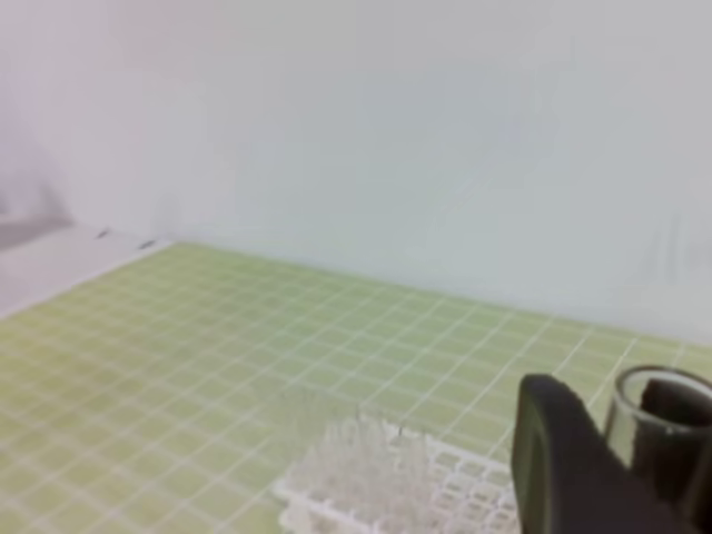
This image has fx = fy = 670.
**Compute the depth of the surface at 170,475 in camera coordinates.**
~61.2 cm

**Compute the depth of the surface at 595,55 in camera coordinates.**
~67.9 cm

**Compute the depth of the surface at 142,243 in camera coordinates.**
~126.7 cm

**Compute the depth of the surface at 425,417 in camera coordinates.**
~65.4 cm

